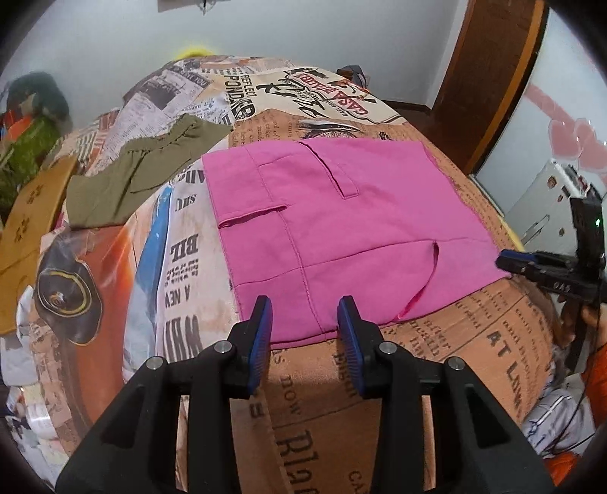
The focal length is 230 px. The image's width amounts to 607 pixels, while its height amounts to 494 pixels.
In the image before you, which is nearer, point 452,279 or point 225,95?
point 452,279

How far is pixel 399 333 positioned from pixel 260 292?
8.3cm

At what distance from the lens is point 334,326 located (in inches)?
4.65

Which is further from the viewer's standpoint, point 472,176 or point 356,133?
point 472,176

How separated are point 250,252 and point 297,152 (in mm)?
113

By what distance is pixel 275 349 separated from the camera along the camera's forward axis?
11.4 cm

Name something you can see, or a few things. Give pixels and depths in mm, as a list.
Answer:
- newsprint bedspread [474, 342]: 104 mm
- olive garment [140, 178]: 303 mm
- pink pants [341, 227]: 156 mm

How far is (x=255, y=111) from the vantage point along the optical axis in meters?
0.33

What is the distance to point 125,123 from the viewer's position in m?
0.38

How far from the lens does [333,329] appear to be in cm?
11.8

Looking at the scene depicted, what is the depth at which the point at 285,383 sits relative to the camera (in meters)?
0.10

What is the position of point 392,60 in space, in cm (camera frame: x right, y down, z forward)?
(70.4, -148.3, 134.5)

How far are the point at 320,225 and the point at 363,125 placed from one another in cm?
31.6

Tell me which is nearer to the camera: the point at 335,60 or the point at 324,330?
the point at 324,330

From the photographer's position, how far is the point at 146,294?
145mm

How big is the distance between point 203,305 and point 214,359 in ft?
0.24

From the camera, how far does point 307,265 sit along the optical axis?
13.7cm

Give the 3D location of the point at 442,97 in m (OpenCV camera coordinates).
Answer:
(1.306, -1.405, 1.605)
